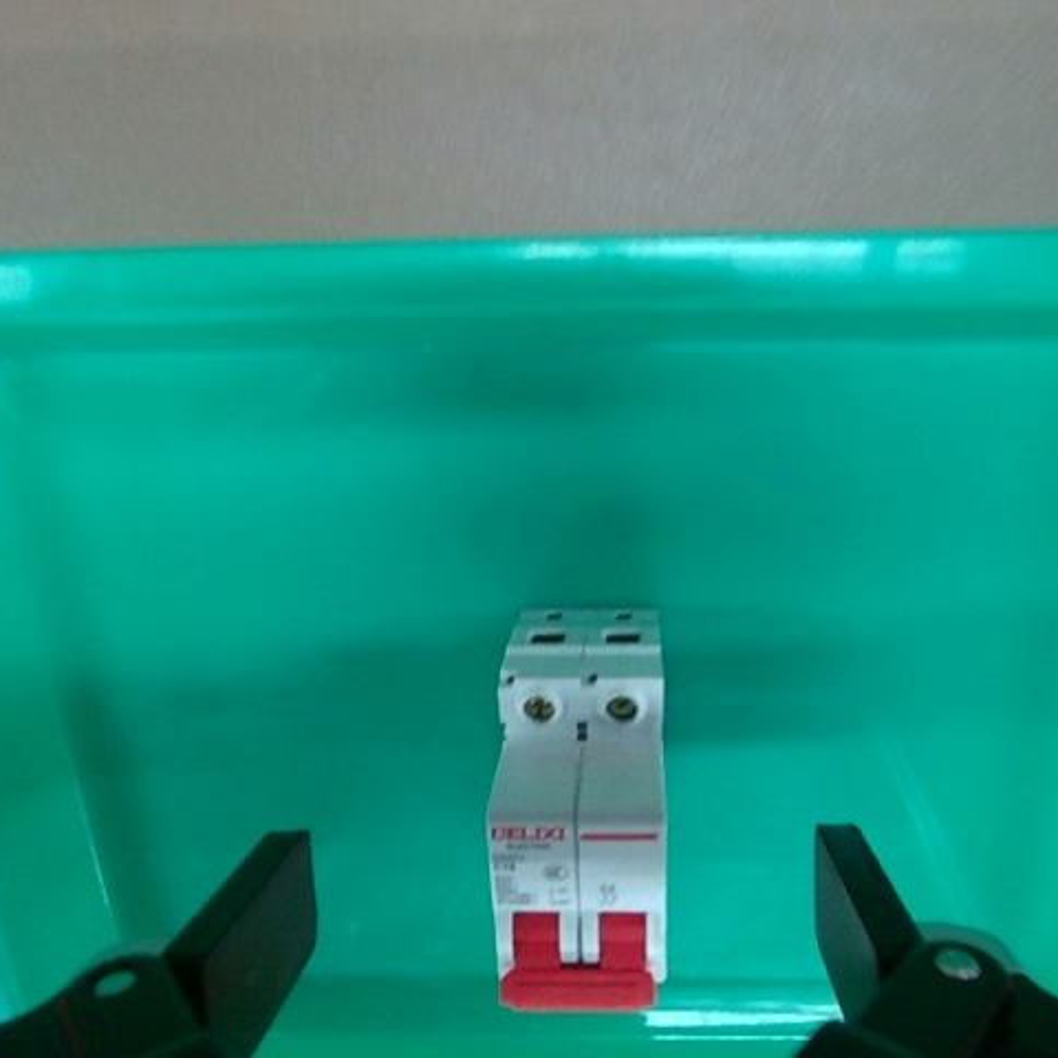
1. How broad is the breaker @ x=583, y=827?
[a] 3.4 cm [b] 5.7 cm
a
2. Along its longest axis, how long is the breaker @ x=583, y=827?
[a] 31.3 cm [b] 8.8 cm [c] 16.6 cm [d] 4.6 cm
b
